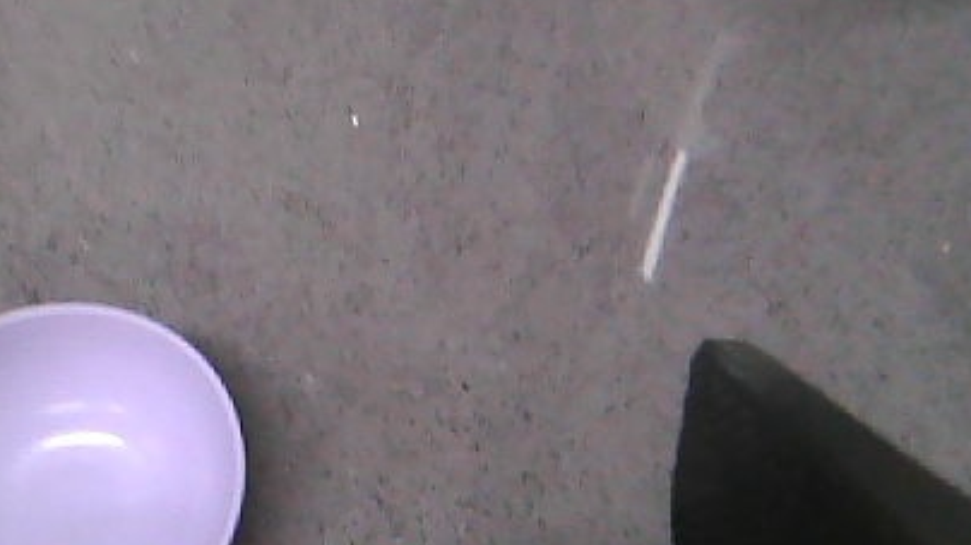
What left-right shift would put the TCP in line with the bowl? Use millimetres. Answer: Left: 85 millimetres
Quick check: fingertips to the bowl, along the approach axis, how far? Use millimetres. Answer: About 290 millimetres
